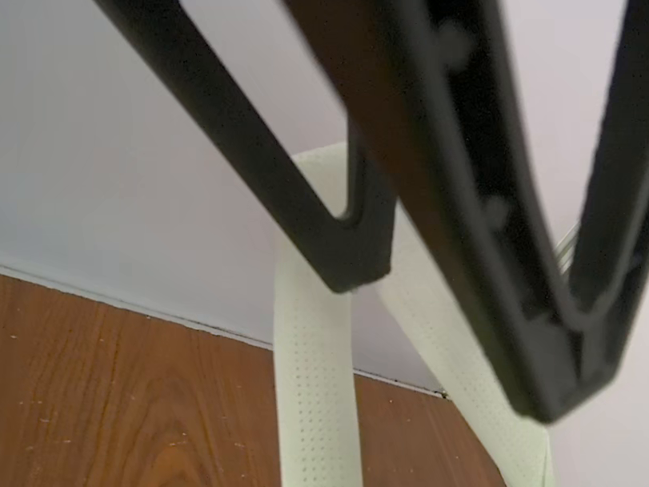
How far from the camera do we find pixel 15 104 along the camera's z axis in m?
0.503

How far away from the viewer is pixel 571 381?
0.240 ft

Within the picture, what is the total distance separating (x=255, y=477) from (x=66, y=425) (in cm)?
14.5

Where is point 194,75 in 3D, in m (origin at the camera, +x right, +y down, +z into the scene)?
(-0.022, -0.028, 0.113)

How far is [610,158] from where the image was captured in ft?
0.228

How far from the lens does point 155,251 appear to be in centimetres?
56.9

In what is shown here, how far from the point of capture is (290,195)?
12.3cm

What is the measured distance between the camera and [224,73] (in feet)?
0.377

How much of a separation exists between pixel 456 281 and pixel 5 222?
1.828ft

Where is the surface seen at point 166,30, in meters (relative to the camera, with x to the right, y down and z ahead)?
(-0.026, -0.034, 0.110)

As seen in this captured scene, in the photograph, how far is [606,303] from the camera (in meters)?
0.071

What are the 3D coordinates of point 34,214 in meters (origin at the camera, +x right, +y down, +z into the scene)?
(-0.241, -0.018, 0.542)

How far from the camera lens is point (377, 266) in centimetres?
13.6

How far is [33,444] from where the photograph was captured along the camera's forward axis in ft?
1.321

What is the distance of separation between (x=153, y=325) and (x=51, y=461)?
0.588 feet
